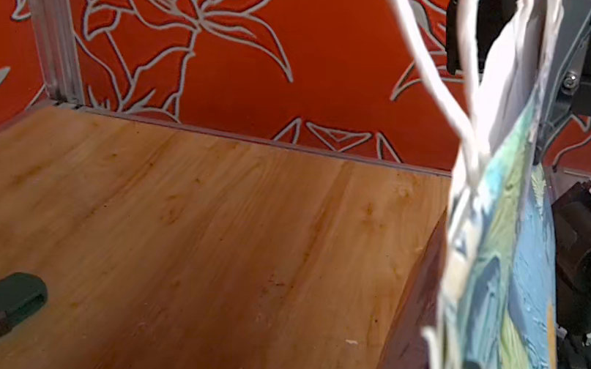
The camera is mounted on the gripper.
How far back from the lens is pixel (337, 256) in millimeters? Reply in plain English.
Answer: From the lens, pixel (337, 256) is about 599 mm away.
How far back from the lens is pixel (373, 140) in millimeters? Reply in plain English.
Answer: From the lens, pixel (373, 140) is about 820 mm away.
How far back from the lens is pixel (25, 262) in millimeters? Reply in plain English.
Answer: From the lens, pixel (25, 262) is about 616 mm away.
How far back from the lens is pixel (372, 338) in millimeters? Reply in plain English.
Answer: From the lens, pixel (372, 338) is about 509 mm away.
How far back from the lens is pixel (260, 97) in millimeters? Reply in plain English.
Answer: From the lens, pixel (260, 97) is about 849 mm away.
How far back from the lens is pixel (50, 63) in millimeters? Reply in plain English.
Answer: From the lens, pixel (50, 63) is about 907 mm away.
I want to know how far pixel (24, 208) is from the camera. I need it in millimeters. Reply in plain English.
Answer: The distance from the camera to pixel (24, 208) is 682 mm.
